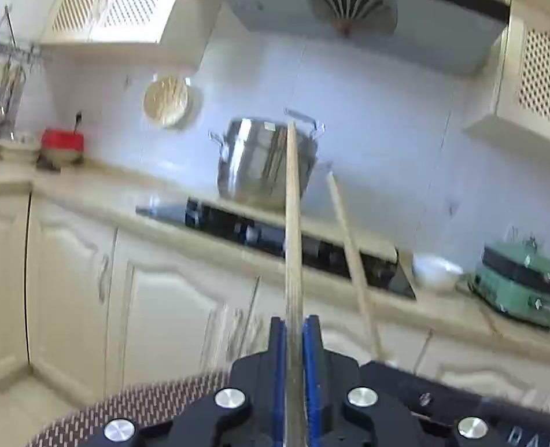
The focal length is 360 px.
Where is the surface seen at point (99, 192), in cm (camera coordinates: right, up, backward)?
(-56.8, 10.3, -105.9)

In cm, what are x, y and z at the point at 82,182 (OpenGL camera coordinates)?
(-68.7, 15.2, -114.3)

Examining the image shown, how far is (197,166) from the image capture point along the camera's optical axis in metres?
1.437

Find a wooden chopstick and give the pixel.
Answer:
[291,222]

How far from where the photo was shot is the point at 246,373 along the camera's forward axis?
0.313 feet

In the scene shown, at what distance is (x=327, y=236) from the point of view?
2.962 ft

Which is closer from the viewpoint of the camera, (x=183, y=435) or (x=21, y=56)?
(x=183, y=435)

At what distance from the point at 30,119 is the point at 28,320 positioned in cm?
96.2

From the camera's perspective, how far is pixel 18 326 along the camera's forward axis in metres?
1.001

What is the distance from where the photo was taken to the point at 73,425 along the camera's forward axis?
28.1 centimetres

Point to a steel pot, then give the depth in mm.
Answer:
(264, 164), 986 mm

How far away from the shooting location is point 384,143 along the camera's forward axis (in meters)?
1.242

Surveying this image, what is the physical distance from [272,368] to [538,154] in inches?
52.08

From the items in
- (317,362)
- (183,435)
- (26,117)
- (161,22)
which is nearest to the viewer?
(183,435)

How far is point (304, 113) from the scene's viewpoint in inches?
51.49

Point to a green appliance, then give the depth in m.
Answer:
(519, 280), 0.785 m

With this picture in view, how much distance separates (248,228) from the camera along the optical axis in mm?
899

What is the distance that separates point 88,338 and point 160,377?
0.890 ft

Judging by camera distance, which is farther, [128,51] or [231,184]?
[128,51]

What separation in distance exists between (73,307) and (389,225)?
111.1cm
